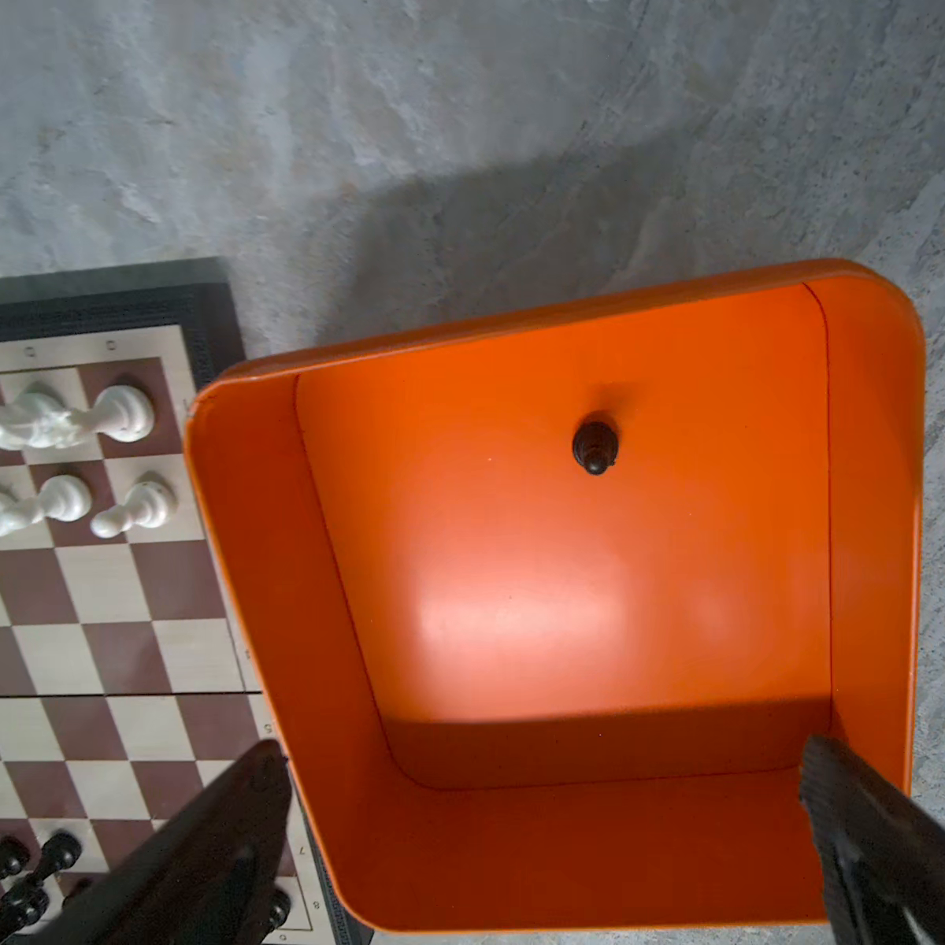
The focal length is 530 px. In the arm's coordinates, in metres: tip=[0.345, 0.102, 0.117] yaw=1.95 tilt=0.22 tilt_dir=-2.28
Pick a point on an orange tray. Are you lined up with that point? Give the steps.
Orange tray: at (555, 654)
Going straight down, the gripper lands at: (566, 530)
Offset right in the image ~ -0.004 m
Offset up in the image ~ -0.050 m
Image right, in the arm's axes = (cos(yaw), sin(yaw)) = (cos(1.95), sin(1.95)) = (-0.370, 0.929)
Image up, in the arm's axes = (-sin(yaw), cos(yaw)) = (-0.929, -0.370)
Move = offset right * image right + offset up * image up = -0.004 * (-0.370, 0.929) + (-0.050) * (-0.929, -0.370) = (0.048, 0.015) m
New position = tip + move = (0.345, 0.102) + (0.048, 0.015) = (0.393, 0.117) m
Distance to move = sqrt(0.048**2 + 0.015**2) = 0.050 m
Lined up (within 0.02 m)? 0.050 >= 0.02, so no
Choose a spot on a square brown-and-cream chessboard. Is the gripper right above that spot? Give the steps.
Square brown-and-cream chessboard: at (14, 683)
Going straight down, the gripper lands at: (566, 530)
Offset right in the image ~ -0.230 m
Offset up in the image ~ -0.068 m
Image right, in the arm's axes = (cos(yaw), sin(yaw)) = (cos(1.95), sin(1.95)) = (-0.370, 0.929)
Image up, in the arm's axes = (-sin(yaw), cos(yaw)) = (-0.929, -0.370)
Move = offset right * image right + offset up * image up = -0.230 * (-0.370, 0.929) + (-0.068) * (-0.929, -0.370) = (0.148, -0.189) m
New position = tip + move = (0.345, 0.102) + (0.148, -0.189) = (0.493, -0.087) m
Distance to move = sqrt(0.148**2 + (-0.189)**2) = 0.240 m
Lined up (within 0.02 m)? 0.240 >= 0.02, so no
